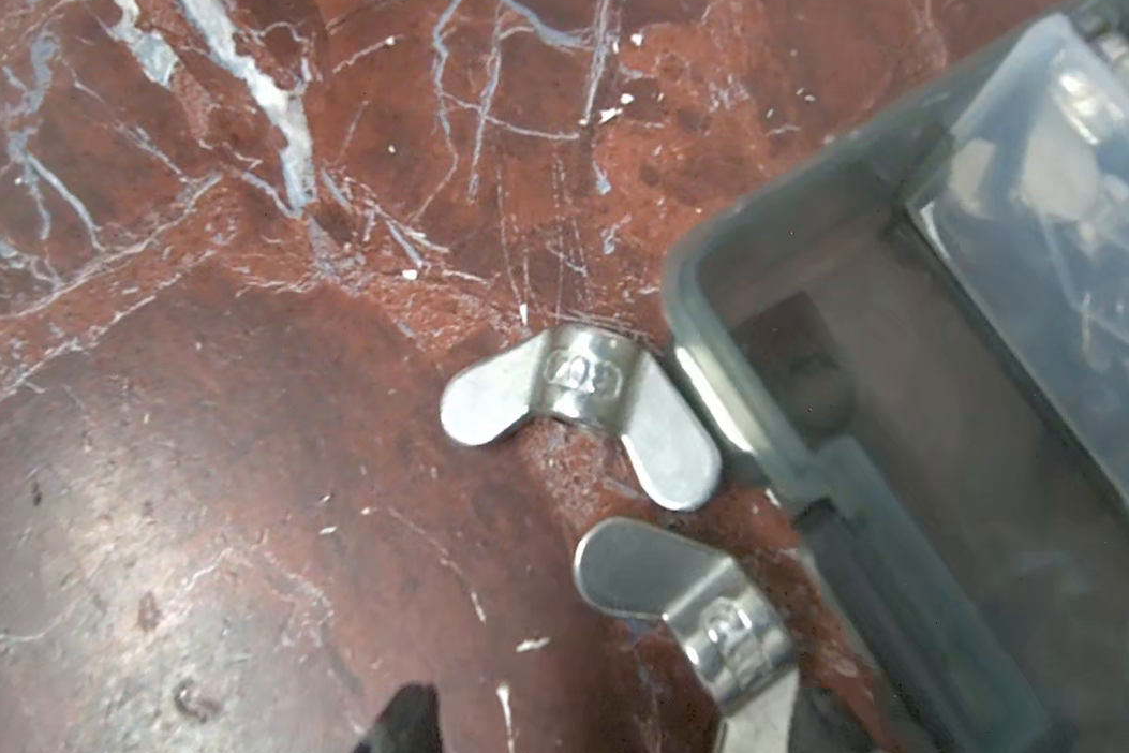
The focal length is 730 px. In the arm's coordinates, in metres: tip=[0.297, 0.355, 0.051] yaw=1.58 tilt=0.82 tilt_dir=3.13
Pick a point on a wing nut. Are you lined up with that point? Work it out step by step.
Wing nut: pixel (727, 662)
Where the gripper would land, going straight down: (595, 684)
Error right in the image ≈ 0.021 m
Error up in the image ≈ 0.004 m
Image right, in the arm's axes = (cos(yaw), sin(yaw)) = (cos(1.58), sin(1.58)) = (-0.009, 1.000)
Image up, in the arm's axes = (-sin(yaw), cos(yaw)) = (-1.000, -0.009)
Move = error right · image right + error up · image up = 0.021 · (-0.009, 1.000) + 0.004 · (-1.000, -0.009) = (-0.004, 0.021) m
Goal = tip + move = (0.297, 0.355) + (-0.004, 0.021) = (0.293, 0.376) m
Length of the move = √((-0.004)² + 0.021²) = 0.021 m
Lined up (within 0.02 m)? 0.021 ≥ 0.02, so no
